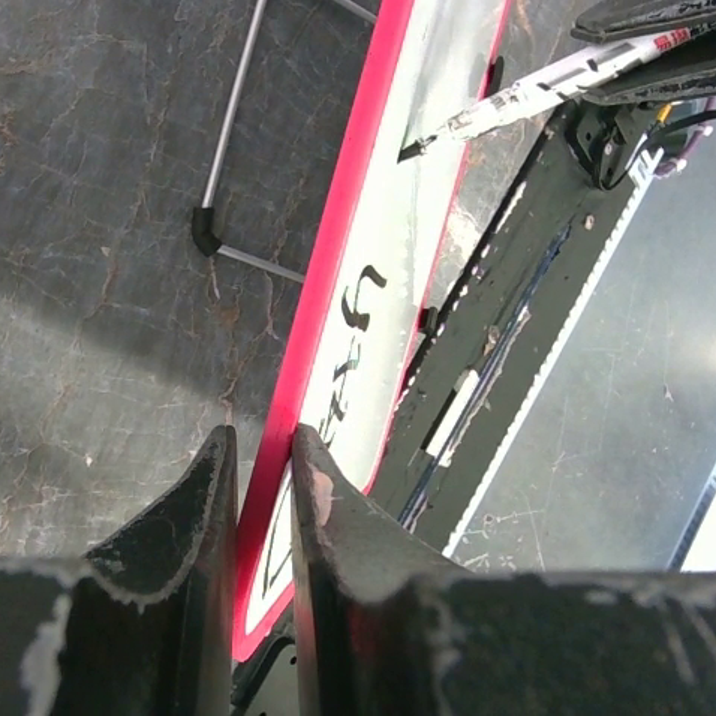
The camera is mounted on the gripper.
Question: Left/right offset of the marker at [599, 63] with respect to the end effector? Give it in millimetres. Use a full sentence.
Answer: To be in line with the marker at [599, 63], the fingertips should slide 85 millimetres to the right.

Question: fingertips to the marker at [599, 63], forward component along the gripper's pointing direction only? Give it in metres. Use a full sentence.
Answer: Along where the gripper points, the separation between its tips and the marker at [599, 63] is 0.080 metres.

